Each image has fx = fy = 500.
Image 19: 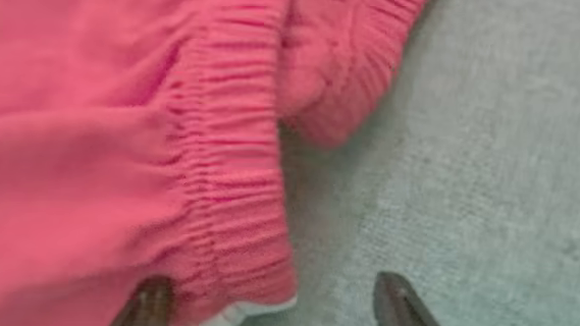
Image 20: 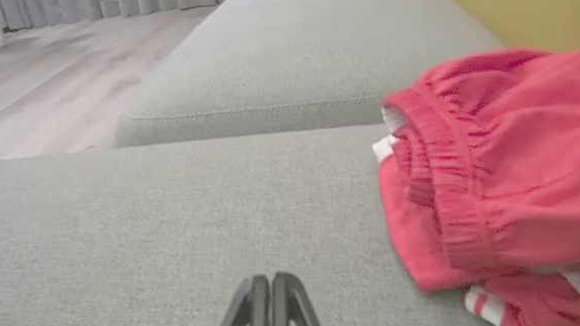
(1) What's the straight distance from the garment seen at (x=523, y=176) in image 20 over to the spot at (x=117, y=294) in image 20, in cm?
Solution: 19.4 centimeters
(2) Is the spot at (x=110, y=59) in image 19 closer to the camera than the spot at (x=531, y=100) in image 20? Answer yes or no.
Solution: Yes
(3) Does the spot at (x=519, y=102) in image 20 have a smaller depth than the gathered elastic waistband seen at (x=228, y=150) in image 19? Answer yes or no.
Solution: No
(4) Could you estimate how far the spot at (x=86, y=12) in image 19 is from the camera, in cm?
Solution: 12.5 centimeters
